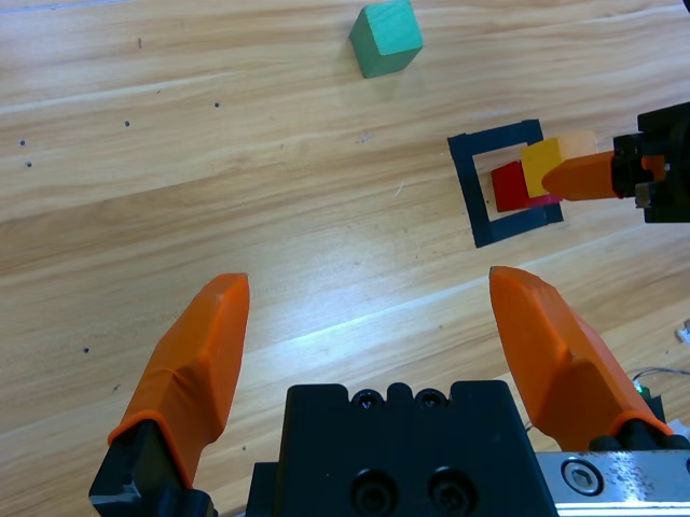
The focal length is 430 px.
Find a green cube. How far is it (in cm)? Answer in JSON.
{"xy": [386, 35], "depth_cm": 32.5}
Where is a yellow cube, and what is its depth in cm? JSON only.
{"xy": [542, 156], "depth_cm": 32.5}
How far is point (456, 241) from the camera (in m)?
0.380
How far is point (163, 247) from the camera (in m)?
0.316
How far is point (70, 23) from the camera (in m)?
0.304
